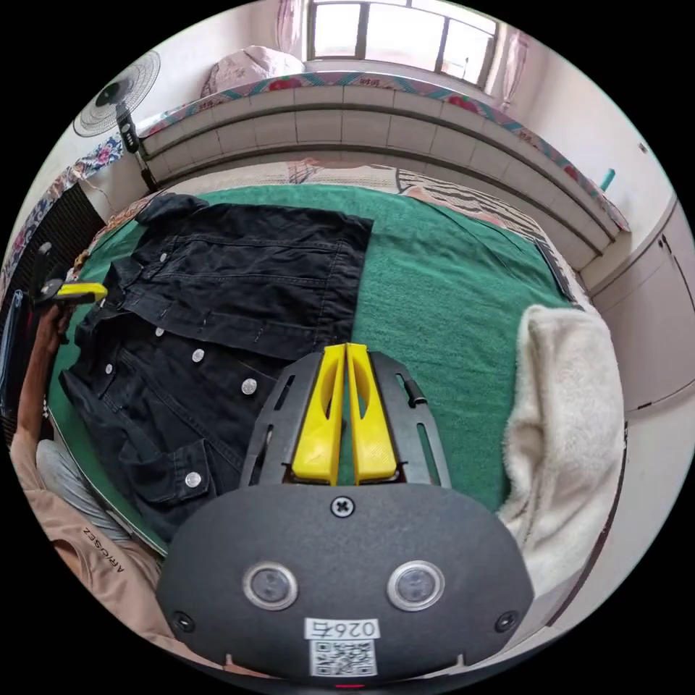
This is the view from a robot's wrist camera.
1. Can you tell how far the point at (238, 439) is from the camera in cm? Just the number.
18.6
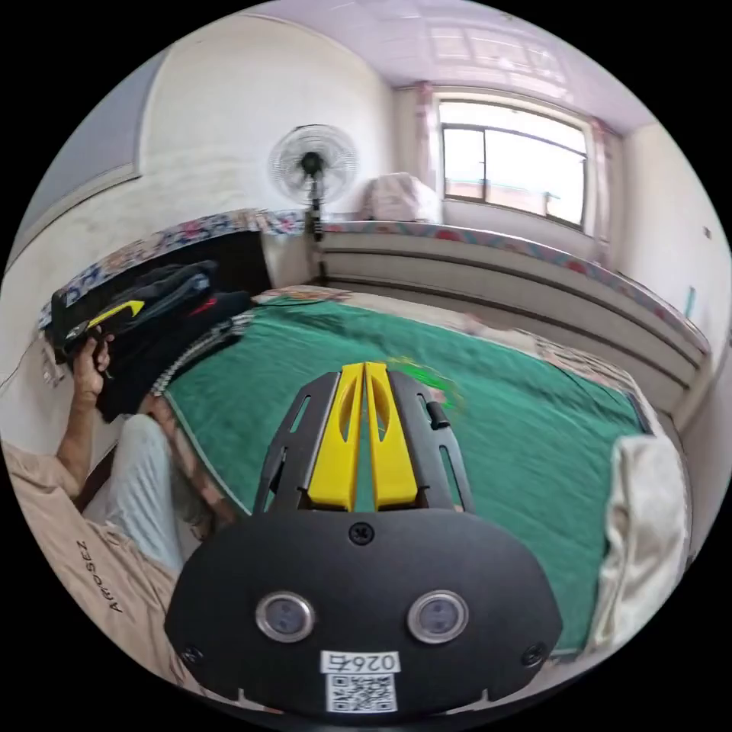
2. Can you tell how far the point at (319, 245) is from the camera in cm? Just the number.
139.6
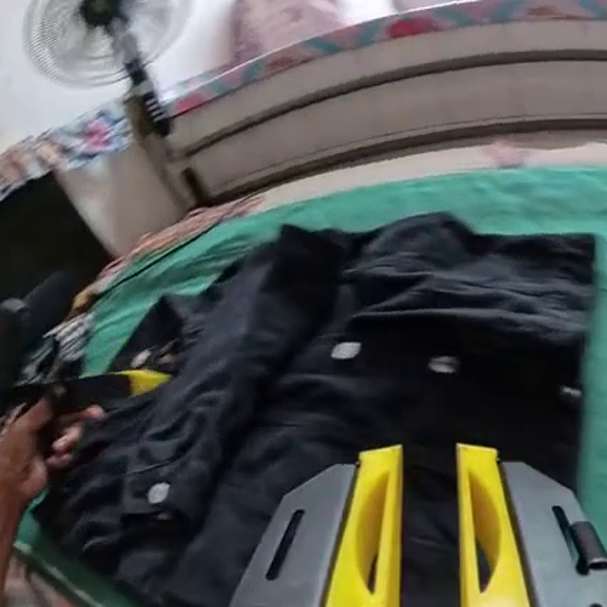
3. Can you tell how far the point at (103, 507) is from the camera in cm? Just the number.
35.1
